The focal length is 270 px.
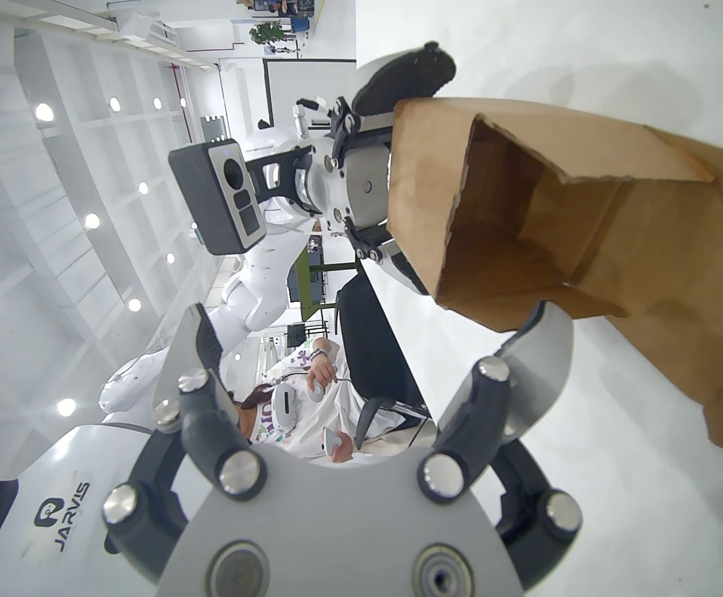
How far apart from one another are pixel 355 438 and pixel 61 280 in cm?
510.7

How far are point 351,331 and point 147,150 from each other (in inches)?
255.62

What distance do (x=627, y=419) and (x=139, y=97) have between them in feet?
23.901

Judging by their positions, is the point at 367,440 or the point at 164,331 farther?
the point at 164,331

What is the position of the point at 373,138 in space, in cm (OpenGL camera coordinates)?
(1.1, 9.2, -17.1)

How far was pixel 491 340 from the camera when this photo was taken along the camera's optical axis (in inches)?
8.65

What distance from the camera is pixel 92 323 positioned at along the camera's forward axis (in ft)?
13.030

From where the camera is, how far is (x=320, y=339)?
3.399 ft

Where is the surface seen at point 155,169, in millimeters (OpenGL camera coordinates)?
(-4035, 2263, -5235)

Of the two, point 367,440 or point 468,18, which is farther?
point 367,440

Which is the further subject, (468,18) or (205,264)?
(205,264)

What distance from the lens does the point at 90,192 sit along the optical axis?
400.0 centimetres

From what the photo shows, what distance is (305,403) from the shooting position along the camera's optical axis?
3.008ft

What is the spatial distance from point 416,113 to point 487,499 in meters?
0.338

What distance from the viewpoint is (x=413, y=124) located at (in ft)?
0.392

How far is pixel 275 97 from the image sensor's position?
1.382 meters

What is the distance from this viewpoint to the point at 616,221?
0.109 m

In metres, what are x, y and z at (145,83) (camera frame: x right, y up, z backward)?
(-4.135, 3.901, -4.945)

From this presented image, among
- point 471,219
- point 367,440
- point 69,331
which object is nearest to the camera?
point 471,219

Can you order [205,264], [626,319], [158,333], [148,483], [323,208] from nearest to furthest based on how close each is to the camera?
[148,483], [626,319], [323,208], [158,333], [205,264]

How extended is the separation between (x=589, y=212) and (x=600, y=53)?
0.070 meters

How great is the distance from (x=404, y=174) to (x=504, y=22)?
0.130m

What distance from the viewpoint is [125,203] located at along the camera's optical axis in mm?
4477
